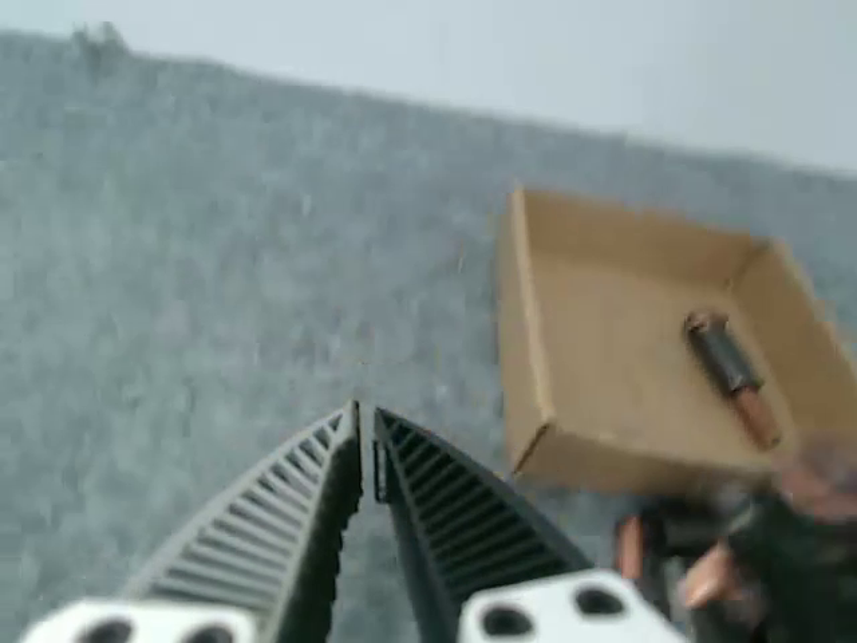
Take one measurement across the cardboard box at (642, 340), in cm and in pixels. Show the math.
Real span: about 16.4 cm
Edges: (500, 340), (838, 340)
Apparent span = 838 - 500 = 338 px
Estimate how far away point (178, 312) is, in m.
0.28
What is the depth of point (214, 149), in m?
0.36
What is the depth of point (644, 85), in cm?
48.9
